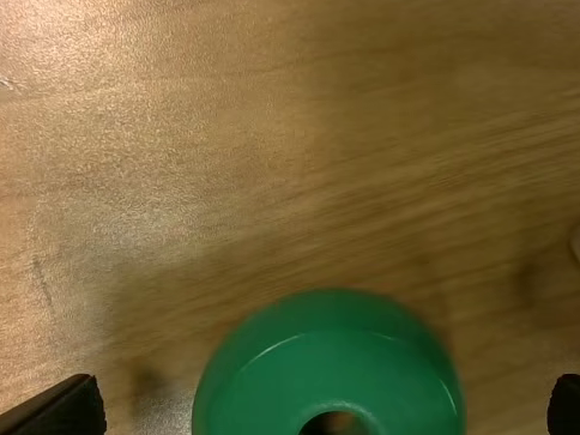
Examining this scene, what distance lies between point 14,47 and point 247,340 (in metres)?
0.075

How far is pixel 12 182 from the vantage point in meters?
0.102

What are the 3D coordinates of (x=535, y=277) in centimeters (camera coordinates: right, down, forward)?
(5.8, 1.4, 10.6)

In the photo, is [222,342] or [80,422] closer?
[80,422]

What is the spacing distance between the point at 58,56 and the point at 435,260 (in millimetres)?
91

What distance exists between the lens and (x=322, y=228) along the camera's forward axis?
0.104 metres

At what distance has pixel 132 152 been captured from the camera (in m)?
0.102

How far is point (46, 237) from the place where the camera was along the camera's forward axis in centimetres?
10.4

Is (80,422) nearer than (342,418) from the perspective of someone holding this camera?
Yes

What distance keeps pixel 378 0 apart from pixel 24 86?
7.5 centimetres

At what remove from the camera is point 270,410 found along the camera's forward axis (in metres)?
0.089

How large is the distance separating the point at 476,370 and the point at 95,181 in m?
0.097

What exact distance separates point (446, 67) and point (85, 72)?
7.6 centimetres

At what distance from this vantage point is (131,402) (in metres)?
0.109

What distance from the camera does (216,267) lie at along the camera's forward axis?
0.105 meters

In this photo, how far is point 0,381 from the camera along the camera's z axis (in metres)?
0.108

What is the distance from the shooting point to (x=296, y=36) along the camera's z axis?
3.92 inches

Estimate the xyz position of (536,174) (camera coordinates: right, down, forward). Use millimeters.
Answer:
(56, -10, 104)

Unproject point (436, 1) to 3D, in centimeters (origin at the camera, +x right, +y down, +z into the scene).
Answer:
(3.1, -4.6, 9.9)

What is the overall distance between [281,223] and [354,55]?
39mm

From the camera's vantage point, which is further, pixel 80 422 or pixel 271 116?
pixel 271 116
